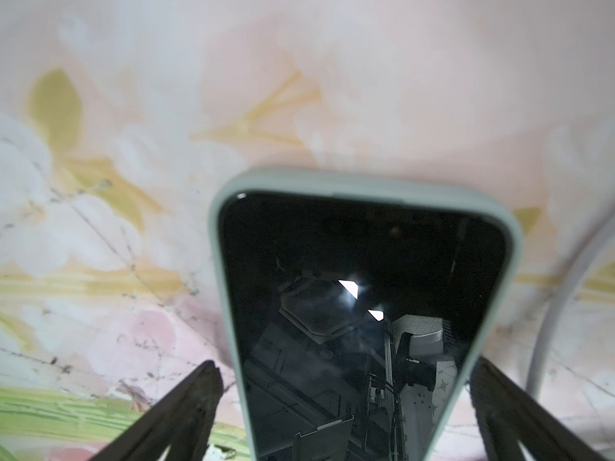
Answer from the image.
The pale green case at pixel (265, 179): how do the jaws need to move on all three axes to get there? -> 2 cm to the left, then 7 cm up, then 0 cm back
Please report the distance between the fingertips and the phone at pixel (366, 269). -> 5 cm
